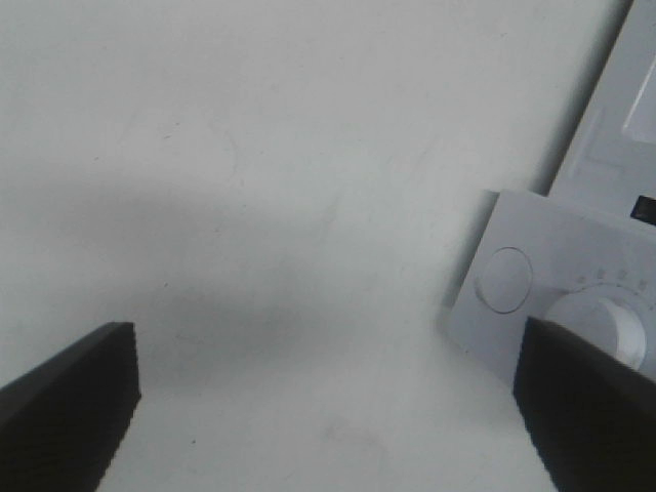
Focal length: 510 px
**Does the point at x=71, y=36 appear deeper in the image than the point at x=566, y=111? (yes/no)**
no

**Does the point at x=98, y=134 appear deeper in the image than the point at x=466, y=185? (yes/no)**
no

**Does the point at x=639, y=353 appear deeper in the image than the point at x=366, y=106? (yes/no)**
no

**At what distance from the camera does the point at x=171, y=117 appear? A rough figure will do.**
23 cm

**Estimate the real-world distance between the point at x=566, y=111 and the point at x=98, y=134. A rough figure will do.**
26 cm

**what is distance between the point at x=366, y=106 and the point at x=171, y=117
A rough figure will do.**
10 cm

